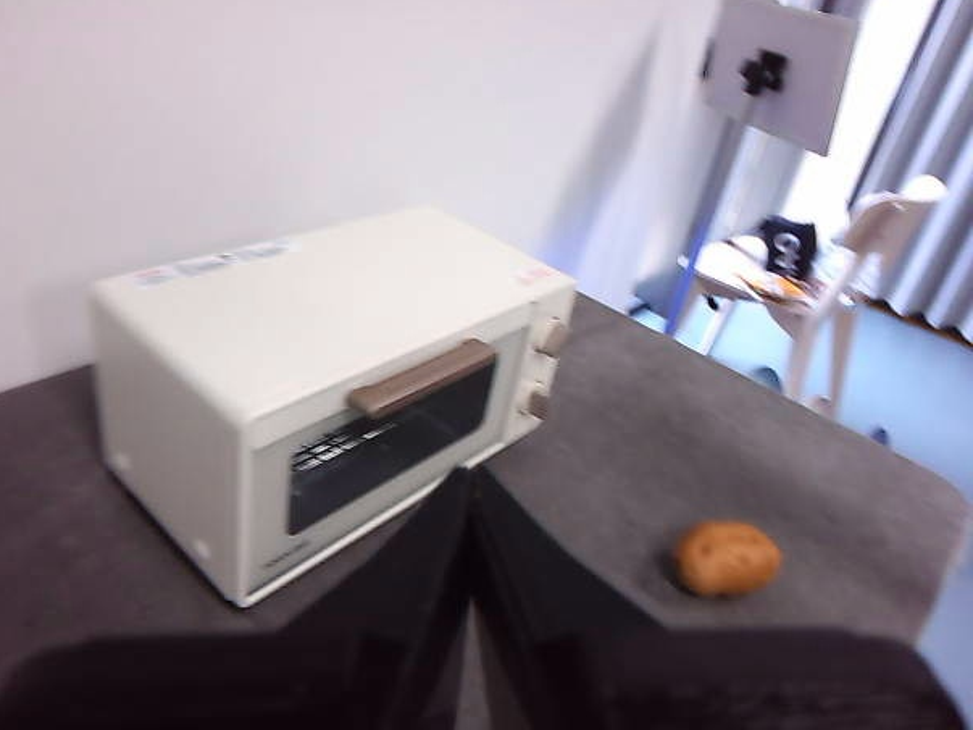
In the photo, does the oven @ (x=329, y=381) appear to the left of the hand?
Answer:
yes
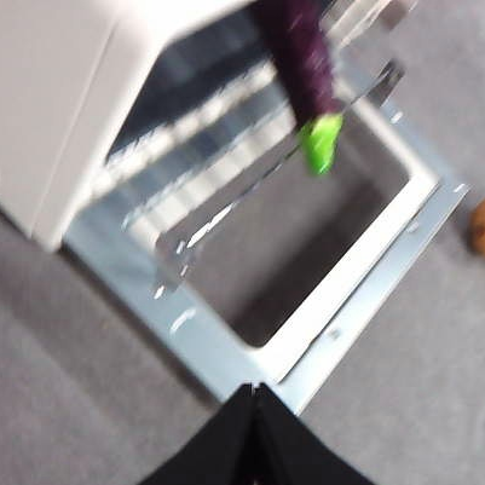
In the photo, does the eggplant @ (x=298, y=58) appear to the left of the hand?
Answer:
no
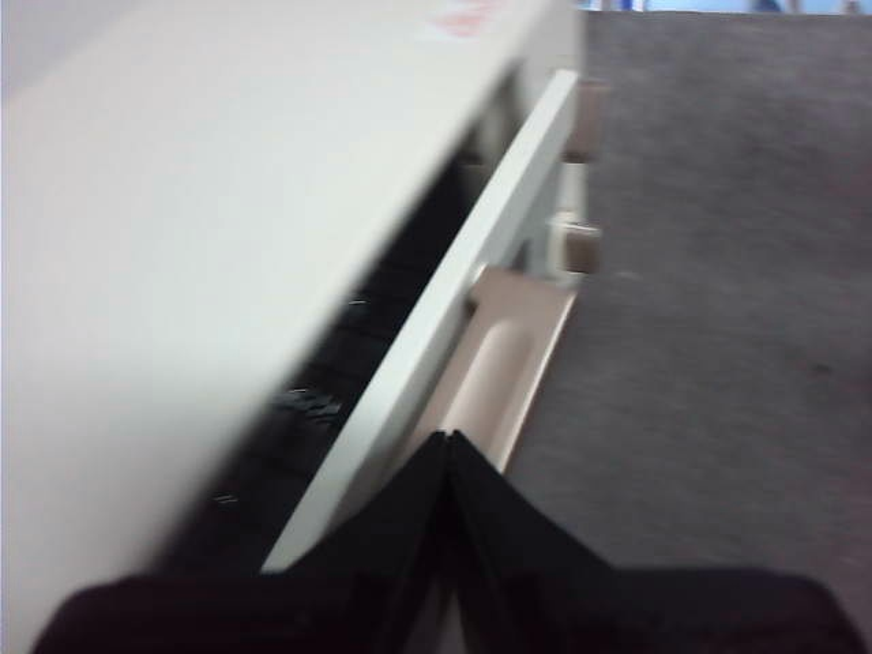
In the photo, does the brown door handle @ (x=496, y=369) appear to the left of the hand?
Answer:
no
